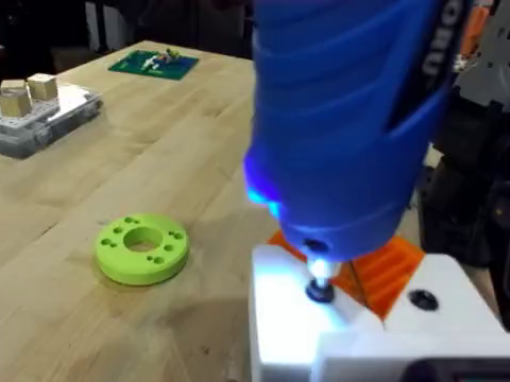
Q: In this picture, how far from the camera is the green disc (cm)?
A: 38.6 centimetres.
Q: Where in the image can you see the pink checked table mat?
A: I can't answer that: there isn't a pink checked table mat in the photo.
